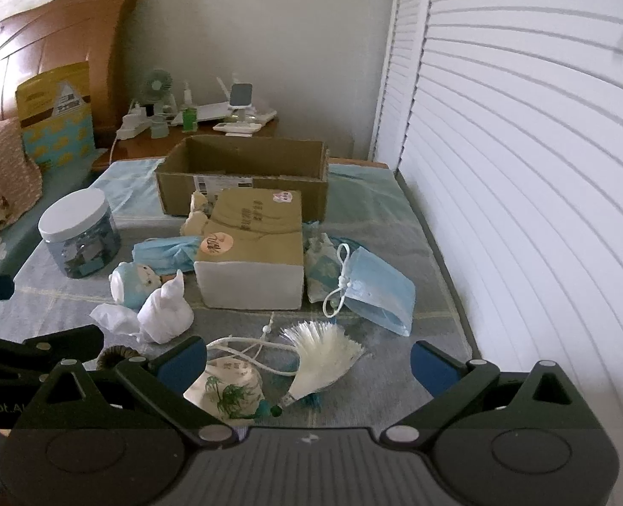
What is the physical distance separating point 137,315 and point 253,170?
314 millimetres

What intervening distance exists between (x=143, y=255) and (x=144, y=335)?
95 mm

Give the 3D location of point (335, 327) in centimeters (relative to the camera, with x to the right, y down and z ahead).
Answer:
(2.1, 6.5, 27.3)

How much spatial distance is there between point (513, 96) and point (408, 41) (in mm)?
559

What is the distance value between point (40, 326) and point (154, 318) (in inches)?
6.49

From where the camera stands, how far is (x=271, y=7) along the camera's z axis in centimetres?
78.0

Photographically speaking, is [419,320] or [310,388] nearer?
[310,388]

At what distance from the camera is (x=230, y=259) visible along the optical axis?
0.260 meters

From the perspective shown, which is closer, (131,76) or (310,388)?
(310,388)

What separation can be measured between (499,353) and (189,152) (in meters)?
0.503

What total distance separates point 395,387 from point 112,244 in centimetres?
34.8

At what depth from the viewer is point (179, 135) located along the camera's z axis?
823mm

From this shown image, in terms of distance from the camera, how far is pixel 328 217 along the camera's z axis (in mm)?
420

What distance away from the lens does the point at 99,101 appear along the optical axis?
741 mm

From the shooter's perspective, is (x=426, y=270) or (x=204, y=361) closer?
(x=204, y=361)

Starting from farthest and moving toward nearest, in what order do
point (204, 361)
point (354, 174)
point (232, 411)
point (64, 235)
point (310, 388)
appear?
1. point (354, 174)
2. point (64, 235)
3. point (310, 388)
4. point (232, 411)
5. point (204, 361)

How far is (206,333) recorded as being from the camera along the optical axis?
0.266m

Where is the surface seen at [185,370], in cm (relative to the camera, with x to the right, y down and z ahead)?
(-4.6, 4.2, 10.3)

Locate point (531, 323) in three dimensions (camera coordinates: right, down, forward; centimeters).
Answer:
(17.7, 5.4, 20.6)

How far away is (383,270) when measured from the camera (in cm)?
27.9

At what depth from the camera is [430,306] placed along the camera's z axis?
0.311 m

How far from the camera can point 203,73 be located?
0.909 m

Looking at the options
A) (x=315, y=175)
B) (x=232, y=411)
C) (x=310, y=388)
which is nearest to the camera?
(x=232, y=411)
